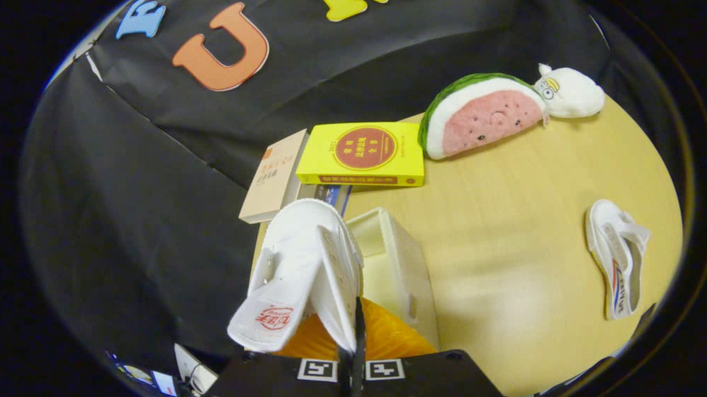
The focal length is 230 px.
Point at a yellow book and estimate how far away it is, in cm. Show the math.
Pixel: (359, 152)
Endpoints: (302, 154), (422, 154)
Apparent span = 422 - 302 = 120 px
Real span ≈ 26.6 cm
Distance = focal length · real span / apparent span = 230 · 26.6 / 120 = 51.0 cm
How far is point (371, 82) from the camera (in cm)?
59.3
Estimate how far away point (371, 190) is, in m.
0.516
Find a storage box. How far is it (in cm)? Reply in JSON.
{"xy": [396, 275], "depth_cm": 22.6}
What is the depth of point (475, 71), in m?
0.522
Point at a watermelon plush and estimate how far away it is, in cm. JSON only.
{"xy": [489, 105], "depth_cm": 34.3}
